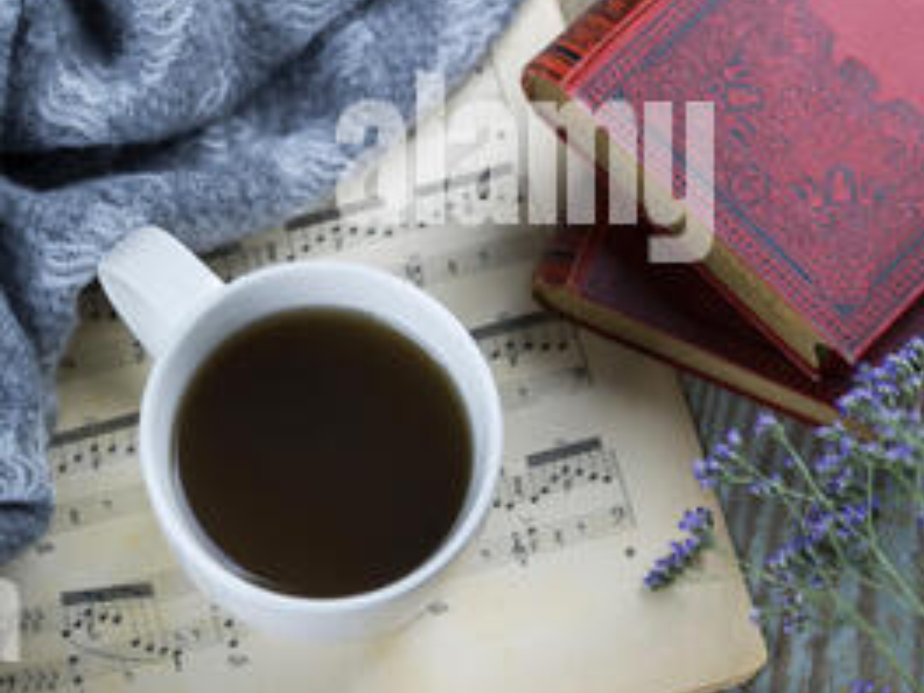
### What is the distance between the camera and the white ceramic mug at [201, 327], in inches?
approx. 23.6 in

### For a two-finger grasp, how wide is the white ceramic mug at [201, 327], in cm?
approx. 8.2 cm

